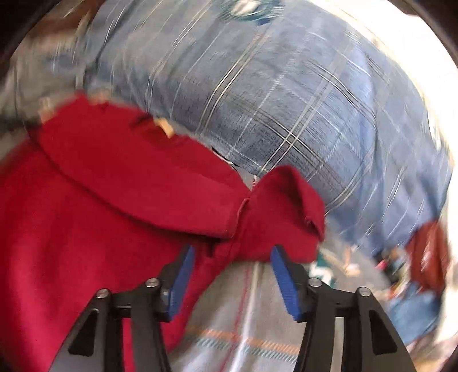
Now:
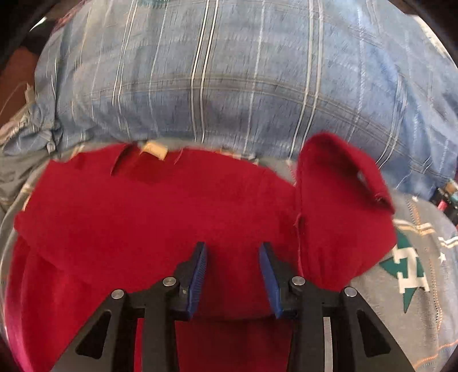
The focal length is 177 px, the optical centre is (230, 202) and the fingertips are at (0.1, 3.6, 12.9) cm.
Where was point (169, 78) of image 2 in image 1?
[200, 80]
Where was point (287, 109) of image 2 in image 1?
[271, 139]
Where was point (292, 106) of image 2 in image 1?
[276, 138]
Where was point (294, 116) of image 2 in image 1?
[273, 146]
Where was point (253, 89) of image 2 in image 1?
[253, 115]
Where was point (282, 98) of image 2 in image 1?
[271, 129]
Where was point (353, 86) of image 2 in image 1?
[330, 141]
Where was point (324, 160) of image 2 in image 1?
[280, 184]
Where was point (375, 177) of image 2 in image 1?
[313, 209]
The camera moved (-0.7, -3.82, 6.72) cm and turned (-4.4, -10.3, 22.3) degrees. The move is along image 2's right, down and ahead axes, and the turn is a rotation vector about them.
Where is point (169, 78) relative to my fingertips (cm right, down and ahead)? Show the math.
Same point in image 1: (200, 80)
Lens distortion: too large to triangulate
Depth ≈ 20.1 cm
Right of the camera ≈ -8.9 cm
Down from the camera ≈ -18.3 cm
From the fingertips = (right, down, depth) - fingertips = (-8.9, -18.3, 20.1) - (0.1, 3.6, 12.9) = (-9.0, -21.9, 7.2) cm
Between the fingers? no
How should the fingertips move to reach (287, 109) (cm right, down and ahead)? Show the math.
Same point in image 1: (271, 139)
Lens distortion: too large to triangulate
Depth ≈ 20.8 cm
Right of the camera ≈ 7.9 cm
Down from the camera ≈ -12.7 cm
From the fingertips = (right, down, depth) - fingertips = (7.9, -12.7, 20.8) - (0.1, 3.6, 12.9) = (7.8, -16.3, 7.9) cm
Between the fingers? no
